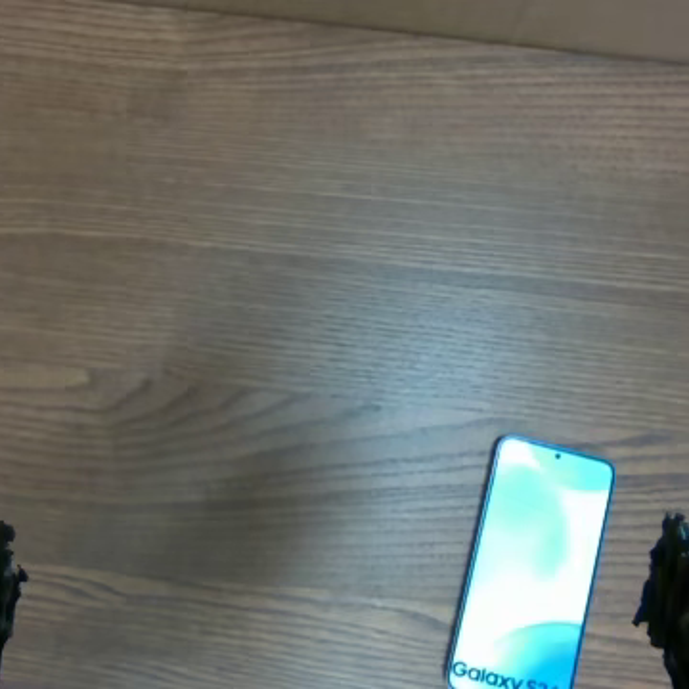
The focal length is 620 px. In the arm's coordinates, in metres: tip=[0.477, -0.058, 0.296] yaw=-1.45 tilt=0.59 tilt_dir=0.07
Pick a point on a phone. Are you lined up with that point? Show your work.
Phone: at (529, 586)
Where the gripper would land: (291, 460)
Error right in the image ≈ 0.145 m
Error up in the image ≈ -0.073 m
Image right, in the arm's axes = (cos(yaw), sin(yaw)) = (cos(-1.45), sin(-1.45)) = (0.121, -0.993)
Image up, in the arm's axes = (-sin(yaw), cos(yaw)) = (0.993, 0.121)
Move = error right · image right + error up · image up = 0.145 · (0.121, -0.993) + (-0.073) · (0.993, 0.121) = (-0.055, -0.153) m
Goal = tip + move = (0.477, -0.058) + (-0.055, -0.153) = (0.422, -0.211) m
Length of the move = √((-0.055)² + (-0.153)²) = 0.163 m
Lined up (within 0.02 m)? 0.163 ≥ 0.02, so no
